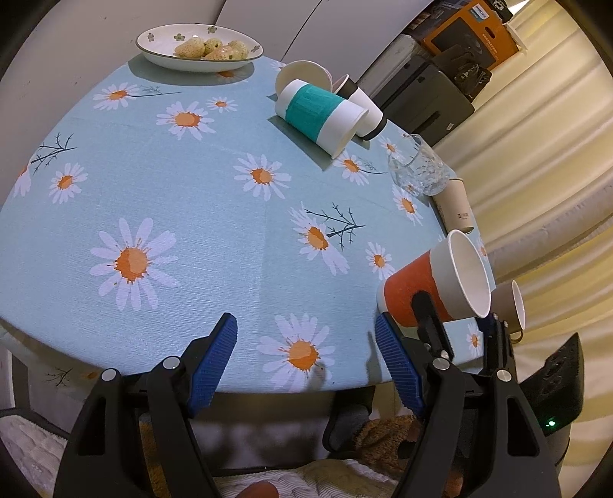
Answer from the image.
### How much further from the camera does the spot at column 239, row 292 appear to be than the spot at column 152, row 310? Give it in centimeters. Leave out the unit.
3.5

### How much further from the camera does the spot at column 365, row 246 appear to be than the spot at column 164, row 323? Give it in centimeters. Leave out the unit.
11.4

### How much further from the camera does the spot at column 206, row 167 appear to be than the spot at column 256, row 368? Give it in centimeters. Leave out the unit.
3.9

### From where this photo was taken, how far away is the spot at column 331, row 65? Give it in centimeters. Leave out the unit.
113.7

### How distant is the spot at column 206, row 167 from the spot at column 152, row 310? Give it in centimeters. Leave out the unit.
12.3

